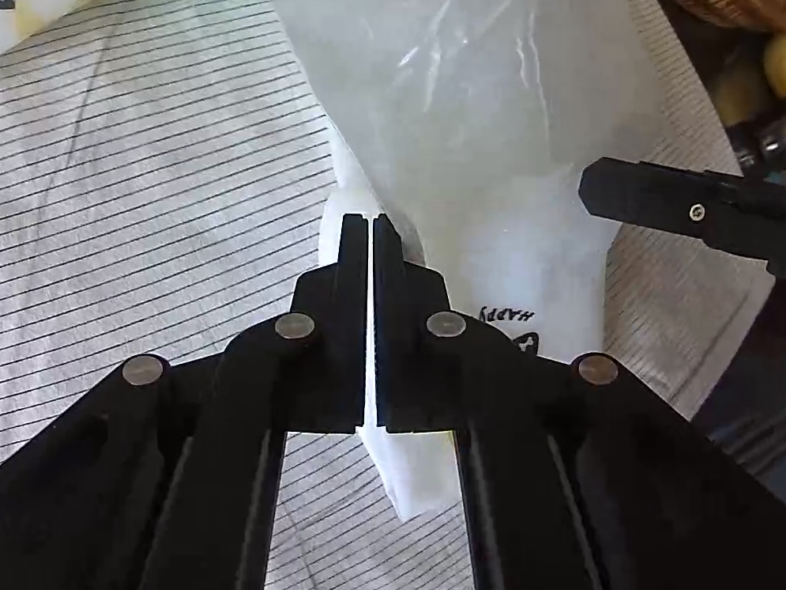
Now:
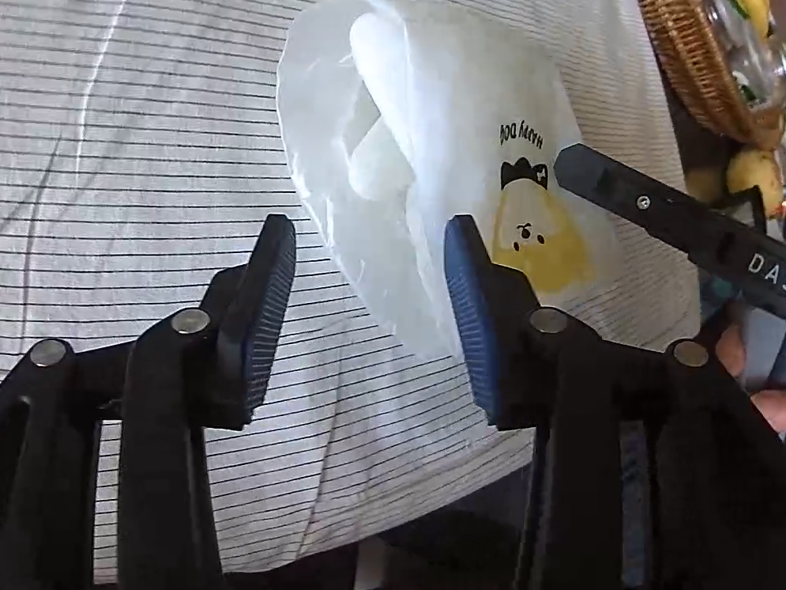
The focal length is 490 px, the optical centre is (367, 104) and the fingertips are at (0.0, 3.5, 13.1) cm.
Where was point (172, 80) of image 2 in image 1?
[21, 367]
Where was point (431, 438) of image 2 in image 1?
[441, 588]
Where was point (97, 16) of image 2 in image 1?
out of view
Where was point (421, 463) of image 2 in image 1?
out of view
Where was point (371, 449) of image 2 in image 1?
out of view
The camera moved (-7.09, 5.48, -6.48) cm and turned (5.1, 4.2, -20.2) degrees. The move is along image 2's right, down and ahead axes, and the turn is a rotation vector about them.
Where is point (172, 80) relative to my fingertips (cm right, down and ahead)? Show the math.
In image 1: (21, 367)
Lens distortion: too large to triangulate
Depth by eye ≈ 15.6 cm
Right of the camera ≈ -6.6 cm
Down from the camera ≈ -0.8 cm
From the fingertips = (right, down, depth) − fingertips = (-6.6, -0.8, 15.6) − (0.0, 3.5, 13.1) = (-6.6, -4.3, 2.5) cm
Between the fingers? no
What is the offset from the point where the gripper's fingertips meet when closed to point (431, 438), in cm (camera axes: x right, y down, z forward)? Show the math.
In image 1: (441, 588)
Lens distortion: too large to triangulate
Depth by eye ≈ 16.1 cm
Right of the camera ≈ 2.6 cm
Down from the camera ≈ 13.3 cm
From the fingertips = (right, down, depth) − fingertips = (2.6, 13.3, 16.1) − (0.0, 3.5, 13.1) = (2.6, 9.8, 3.0) cm
Between the fingers? no
